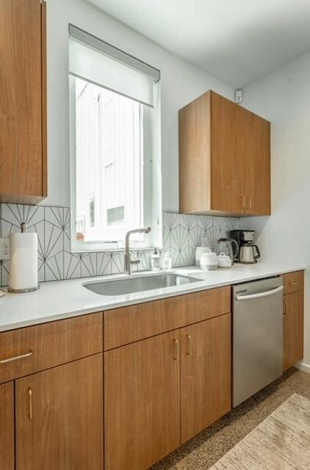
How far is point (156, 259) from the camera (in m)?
1.907
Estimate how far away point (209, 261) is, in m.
1.947
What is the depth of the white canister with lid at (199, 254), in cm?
212.9
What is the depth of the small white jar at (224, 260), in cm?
203.7
